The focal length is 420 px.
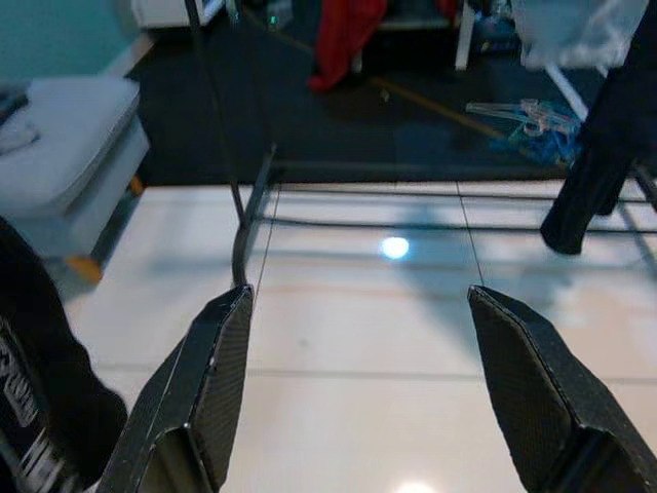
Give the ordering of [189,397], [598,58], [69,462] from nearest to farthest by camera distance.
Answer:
[189,397], [69,462], [598,58]

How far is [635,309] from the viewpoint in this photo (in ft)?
2.941

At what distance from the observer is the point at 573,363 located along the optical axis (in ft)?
0.251

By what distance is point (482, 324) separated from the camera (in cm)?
10.3

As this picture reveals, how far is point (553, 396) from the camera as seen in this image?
0.072m

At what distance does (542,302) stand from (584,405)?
3.167 feet

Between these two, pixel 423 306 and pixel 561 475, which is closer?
pixel 561 475

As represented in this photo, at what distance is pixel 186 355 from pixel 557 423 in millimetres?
66

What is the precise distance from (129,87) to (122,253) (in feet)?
1.391

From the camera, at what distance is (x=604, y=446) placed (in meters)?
0.065

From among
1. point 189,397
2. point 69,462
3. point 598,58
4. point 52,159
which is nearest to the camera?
point 189,397

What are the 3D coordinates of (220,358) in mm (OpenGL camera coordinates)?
(-21, -23, -81)

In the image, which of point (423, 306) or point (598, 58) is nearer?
point (598, 58)

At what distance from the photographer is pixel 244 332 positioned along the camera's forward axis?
0.102m

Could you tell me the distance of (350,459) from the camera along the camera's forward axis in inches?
29.33

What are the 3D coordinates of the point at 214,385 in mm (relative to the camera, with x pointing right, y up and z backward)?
(-21, -26, -77)

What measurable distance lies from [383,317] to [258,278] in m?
0.316

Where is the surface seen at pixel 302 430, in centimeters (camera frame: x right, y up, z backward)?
(-4.8, -35.2, -78.1)

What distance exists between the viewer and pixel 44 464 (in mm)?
294

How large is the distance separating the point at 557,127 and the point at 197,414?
5.049 feet

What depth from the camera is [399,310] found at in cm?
93.5

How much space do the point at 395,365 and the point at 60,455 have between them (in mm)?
644

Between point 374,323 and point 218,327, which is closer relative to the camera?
point 218,327
